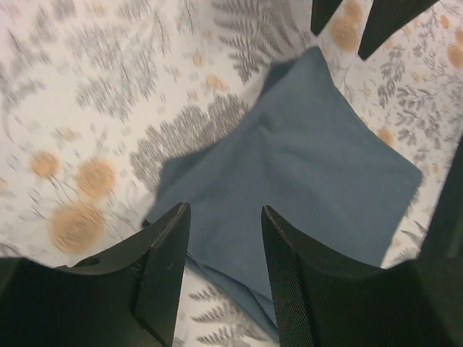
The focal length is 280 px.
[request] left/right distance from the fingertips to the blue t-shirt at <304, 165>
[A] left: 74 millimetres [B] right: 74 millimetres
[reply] B
